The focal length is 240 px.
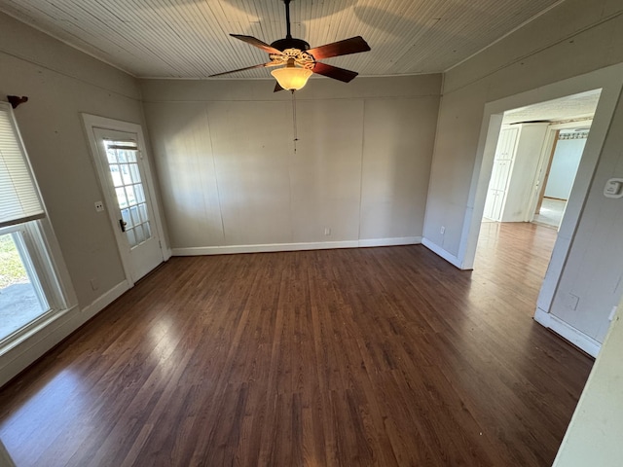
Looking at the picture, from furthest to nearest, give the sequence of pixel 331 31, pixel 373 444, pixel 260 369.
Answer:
pixel 331 31
pixel 260 369
pixel 373 444

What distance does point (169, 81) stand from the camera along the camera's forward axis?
11.5 ft

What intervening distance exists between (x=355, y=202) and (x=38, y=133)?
3.83 m

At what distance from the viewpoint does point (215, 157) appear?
3.81 m

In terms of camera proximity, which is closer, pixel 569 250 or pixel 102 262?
pixel 569 250

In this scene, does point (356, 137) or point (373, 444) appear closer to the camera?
point (373, 444)

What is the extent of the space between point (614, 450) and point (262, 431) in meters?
1.56

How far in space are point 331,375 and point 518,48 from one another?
353cm

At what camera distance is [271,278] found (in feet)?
11.1

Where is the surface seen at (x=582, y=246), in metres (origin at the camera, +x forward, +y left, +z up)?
(1.99, -2.24, -0.11)

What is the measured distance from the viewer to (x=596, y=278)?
1911 millimetres

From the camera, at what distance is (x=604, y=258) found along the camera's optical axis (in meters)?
1.85

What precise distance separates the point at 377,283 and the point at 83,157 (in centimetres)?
368

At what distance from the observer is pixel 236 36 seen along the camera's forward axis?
1.49 m

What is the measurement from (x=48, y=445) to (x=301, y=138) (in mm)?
3947

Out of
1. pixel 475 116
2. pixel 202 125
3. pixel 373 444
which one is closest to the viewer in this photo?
pixel 373 444

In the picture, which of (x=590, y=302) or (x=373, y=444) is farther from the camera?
(x=590, y=302)

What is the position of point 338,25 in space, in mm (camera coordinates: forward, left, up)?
(2268, -253, 1961)

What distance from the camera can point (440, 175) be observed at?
3875 mm

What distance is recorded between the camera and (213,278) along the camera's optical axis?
342 cm

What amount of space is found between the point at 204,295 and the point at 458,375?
274cm

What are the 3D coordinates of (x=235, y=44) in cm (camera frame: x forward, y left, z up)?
(257, 82, 202)

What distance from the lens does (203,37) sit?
240 cm
